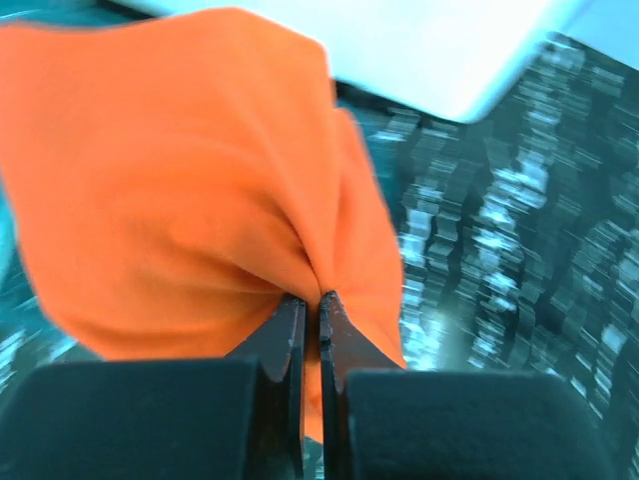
the spot at pixel (398, 100) distance to camera - 414 millimetres
the spot at pixel (580, 222) distance from viewpoint - 499 millimetres
the spot at pixel (185, 352) distance to camera - 140 millimetres
3D dist the spot at pixel (472, 310) to the spot at pixel (616, 144) - 293 millimetres
